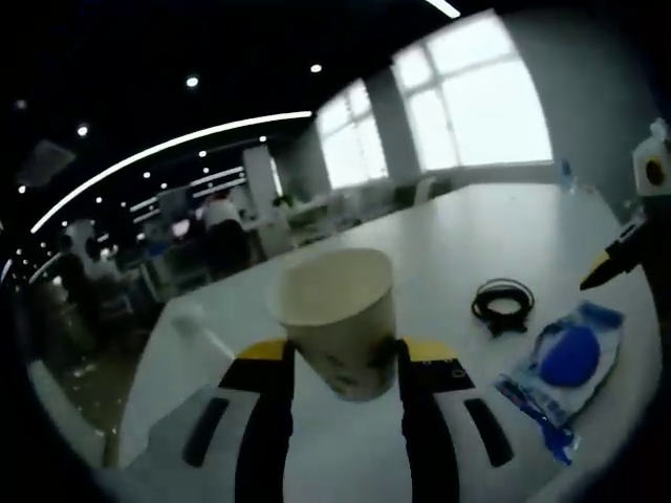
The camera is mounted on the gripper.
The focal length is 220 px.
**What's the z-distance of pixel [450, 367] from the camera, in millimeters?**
around 73 mm

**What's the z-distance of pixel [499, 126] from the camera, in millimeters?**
around 1598 mm

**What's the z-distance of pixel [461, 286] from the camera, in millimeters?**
around 384 mm

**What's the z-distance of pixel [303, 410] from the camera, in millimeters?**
around 211 mm

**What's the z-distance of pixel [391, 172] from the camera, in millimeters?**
around 3091 mm

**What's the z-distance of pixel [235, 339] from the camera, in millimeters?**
around 388 mm

